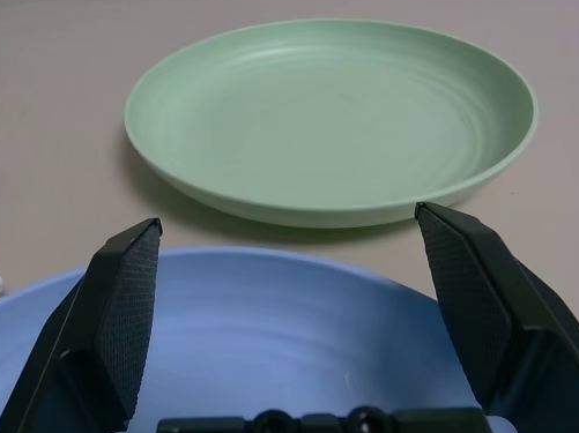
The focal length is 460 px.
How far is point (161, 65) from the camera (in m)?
0.256
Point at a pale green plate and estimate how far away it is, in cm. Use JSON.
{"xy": [328, 118], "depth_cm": 24.4}
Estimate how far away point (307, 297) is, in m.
0.152
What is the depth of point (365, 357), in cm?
14.3
